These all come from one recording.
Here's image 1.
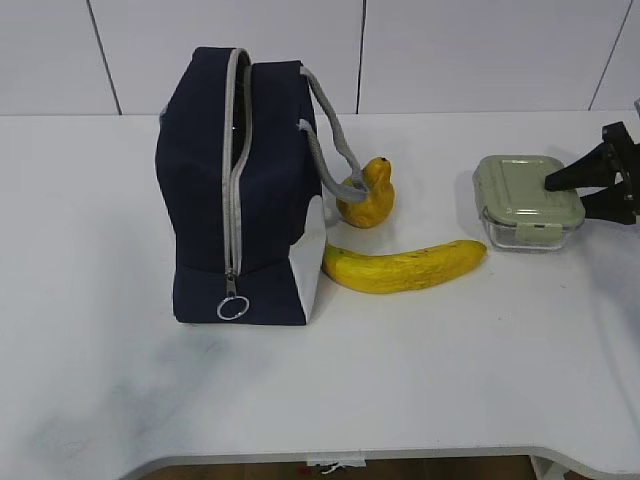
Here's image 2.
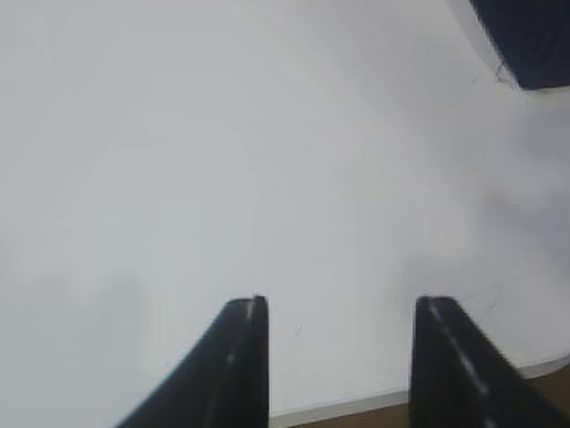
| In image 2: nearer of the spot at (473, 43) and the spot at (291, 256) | The spot at (291, 256) |
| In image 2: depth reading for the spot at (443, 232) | 40.1 centimeters |
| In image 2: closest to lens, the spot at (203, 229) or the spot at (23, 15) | The spot at (203, 229) |
